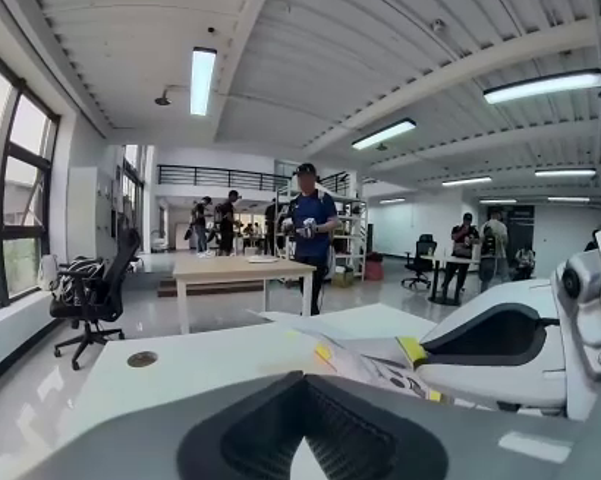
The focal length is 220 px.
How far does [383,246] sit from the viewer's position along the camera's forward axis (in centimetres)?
562.6

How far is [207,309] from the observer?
2.603 m

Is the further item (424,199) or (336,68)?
(424,199)

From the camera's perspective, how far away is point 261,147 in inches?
164.96

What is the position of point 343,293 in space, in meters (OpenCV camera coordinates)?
(0.754, 0.922, 3.723)

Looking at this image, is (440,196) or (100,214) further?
(440,196)

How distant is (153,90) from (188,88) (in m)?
0.465

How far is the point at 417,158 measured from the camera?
13.792 ft

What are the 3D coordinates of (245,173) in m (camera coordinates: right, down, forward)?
(-1.306, -1.616, 5.187)

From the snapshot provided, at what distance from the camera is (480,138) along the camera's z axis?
9.886 ft

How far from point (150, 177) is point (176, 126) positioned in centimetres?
188.0

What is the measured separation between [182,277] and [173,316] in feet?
4.981

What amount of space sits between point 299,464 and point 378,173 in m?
5.547

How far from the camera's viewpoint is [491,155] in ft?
11.514

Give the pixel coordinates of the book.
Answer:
[361, 363]

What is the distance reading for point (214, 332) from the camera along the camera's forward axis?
0.462 m

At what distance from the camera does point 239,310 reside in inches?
103.60

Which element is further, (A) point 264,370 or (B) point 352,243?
(B) point 352,243
